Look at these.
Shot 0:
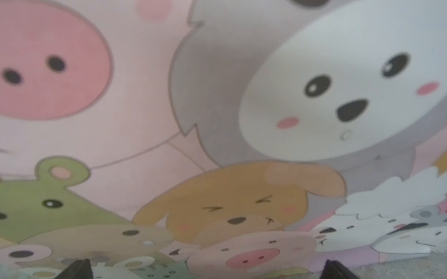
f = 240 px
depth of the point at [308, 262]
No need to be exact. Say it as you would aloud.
one hundred forty-six millimetres
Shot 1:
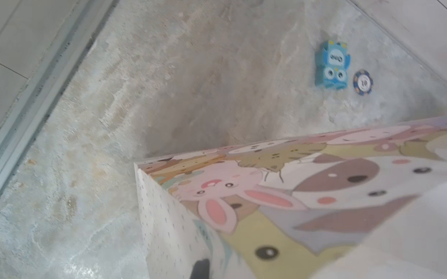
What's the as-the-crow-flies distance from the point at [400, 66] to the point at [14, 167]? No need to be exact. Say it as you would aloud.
six hundred thirty-seven millimetres
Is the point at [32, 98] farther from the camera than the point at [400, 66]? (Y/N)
N
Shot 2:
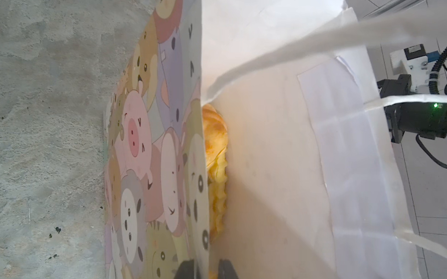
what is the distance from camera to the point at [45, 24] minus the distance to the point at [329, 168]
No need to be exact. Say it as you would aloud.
seventy-three millimetres
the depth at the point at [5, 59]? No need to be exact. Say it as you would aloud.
two hundred fifty-eight millimetres
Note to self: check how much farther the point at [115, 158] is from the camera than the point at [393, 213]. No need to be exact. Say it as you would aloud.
forty-one millimetres
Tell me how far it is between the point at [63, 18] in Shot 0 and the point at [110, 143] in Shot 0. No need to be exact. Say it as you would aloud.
twenty-nine millimetres
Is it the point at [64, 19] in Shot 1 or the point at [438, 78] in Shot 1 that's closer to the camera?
the point at [64, 19] in Shot 1
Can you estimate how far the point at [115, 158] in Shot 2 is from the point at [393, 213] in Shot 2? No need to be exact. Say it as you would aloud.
two hundred twenty-three millimetres
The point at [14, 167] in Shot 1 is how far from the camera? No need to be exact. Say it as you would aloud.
two hundred eighty-one millimetres
